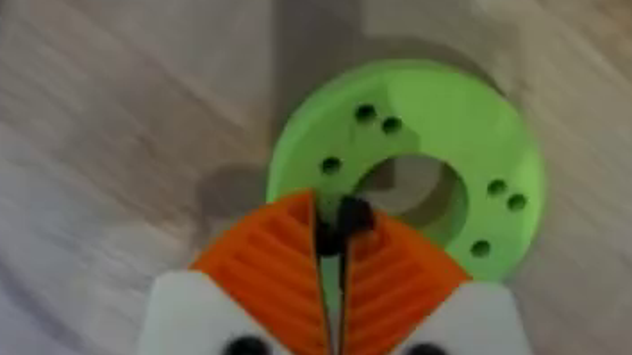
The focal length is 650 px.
**Question:** What's the distance to the green disc seen at (486,168) from the camera position, in millimetres? Tell me briefly.
**Answer:** Maybe 203 millimeters.

**Question:** Estimate the distance that separates the green disc seen at (486,168) and the point at (70,225). [millimetres] Tell me briefly.
**Answer:** About 138 millimeters.

**Question:** the depth at the point at (195,118), in millimetres? Tell me briefly.
**Answer:** Its depth is about 208 millimeters.

